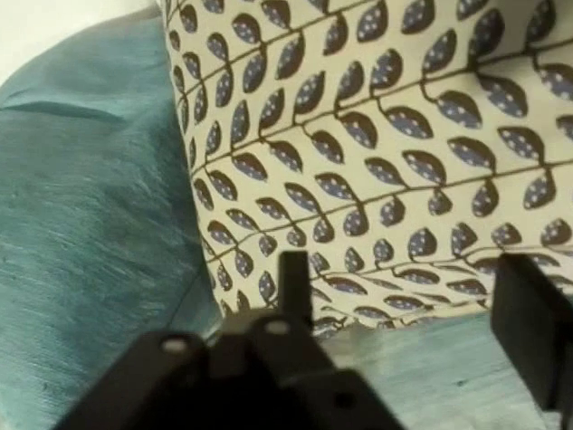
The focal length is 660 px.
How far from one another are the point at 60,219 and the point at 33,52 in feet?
1.153

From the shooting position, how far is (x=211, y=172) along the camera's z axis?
0.327m

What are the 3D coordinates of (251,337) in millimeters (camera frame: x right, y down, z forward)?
(-7, 23, 123)

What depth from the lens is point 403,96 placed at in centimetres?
26.7

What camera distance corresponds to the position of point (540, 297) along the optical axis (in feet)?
0.460

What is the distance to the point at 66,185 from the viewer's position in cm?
44.5

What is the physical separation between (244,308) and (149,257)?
0.389 ft

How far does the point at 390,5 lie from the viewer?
263 mm

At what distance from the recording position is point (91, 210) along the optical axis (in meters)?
0.432

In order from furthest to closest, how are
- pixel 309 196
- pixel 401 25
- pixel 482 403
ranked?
1. pixel 482 403
2. pixel 309 196
3. pixel 401 25

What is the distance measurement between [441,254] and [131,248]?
0.729 ft

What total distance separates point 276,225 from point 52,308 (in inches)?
6.50

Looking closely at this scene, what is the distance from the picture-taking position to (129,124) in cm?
49.0

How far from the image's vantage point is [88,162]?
45.8 centimetres

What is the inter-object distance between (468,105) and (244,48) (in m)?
0.102

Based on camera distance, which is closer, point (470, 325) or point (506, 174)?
point (506, 174)

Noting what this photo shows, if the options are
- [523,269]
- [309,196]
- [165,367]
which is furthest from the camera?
[309,196]

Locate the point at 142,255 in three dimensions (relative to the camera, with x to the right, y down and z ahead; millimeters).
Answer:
(-95, 27, 437)

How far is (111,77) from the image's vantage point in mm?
540

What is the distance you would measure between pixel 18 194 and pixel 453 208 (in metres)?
0.305

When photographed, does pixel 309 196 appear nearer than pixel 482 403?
Yes

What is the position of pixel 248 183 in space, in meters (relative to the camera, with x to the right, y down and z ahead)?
(-0.018, -0.015, 0.312)

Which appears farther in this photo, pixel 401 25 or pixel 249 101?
pixel 249 101
